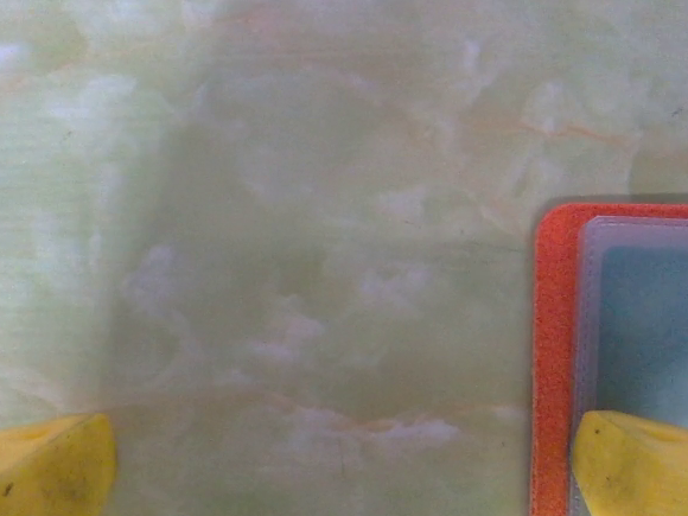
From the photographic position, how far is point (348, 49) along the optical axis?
10.2 centimetres

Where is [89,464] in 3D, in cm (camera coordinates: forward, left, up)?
(8.5, 4.7, -3.8)

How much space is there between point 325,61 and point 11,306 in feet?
0.276

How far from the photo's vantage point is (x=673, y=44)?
0.346ft

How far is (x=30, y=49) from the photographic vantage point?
0.098 m

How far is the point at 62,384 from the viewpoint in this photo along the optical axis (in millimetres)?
94

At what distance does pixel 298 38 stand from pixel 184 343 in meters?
0.070

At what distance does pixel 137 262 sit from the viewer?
0.317ft

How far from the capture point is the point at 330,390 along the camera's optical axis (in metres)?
0.097

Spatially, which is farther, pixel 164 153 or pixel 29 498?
pixel 164 153

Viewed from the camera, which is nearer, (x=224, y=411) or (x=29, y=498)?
(x=29, y=498)

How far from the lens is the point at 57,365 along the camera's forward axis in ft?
0.310

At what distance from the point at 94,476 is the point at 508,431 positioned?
0.083m

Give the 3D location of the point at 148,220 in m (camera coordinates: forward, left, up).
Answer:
(0.097, 0.041, 0.008)

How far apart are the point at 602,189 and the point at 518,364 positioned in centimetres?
4.3

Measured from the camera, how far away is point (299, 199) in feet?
0.325

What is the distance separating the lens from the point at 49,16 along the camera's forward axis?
0.099 metres

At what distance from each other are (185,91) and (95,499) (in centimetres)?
8.4

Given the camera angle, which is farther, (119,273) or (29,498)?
(119,273)

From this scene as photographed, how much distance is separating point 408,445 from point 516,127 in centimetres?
7.2

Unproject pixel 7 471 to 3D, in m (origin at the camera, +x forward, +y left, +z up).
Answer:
(0.065, 0.048, -0.030)
